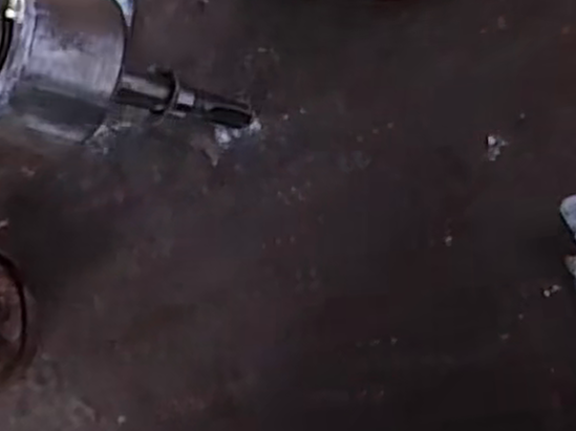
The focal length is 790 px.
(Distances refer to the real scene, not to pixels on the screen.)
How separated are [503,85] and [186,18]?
24.1 cm

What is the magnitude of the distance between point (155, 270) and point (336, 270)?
13.1 centimetres

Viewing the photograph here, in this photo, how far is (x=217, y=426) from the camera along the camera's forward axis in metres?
0.599

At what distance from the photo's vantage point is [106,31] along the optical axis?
17.81 inches

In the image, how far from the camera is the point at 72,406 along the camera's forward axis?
627 millimetres

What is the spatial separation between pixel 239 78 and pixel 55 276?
199mm

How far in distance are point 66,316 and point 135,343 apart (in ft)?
0.188

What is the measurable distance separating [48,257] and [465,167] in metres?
0.314

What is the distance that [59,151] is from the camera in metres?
0.621

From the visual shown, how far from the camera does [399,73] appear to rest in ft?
1.840

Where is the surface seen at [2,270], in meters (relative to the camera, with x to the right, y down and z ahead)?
(-0.197, 0.035, 0.609)

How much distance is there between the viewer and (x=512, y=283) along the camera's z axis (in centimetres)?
54.5

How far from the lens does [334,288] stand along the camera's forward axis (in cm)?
58.2

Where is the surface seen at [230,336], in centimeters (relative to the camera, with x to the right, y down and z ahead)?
(-3.8, 8.4, 59.8)

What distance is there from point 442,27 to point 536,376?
0.253 metres

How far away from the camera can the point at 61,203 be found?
625 mm

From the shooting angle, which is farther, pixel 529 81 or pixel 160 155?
pixel 160 155

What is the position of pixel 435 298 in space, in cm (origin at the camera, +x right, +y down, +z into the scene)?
(10.7, 5.9, 57.1)

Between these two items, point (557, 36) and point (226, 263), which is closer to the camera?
point (557, 36)

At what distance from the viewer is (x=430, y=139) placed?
1.838 ft

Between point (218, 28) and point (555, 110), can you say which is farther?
point (218, 28)
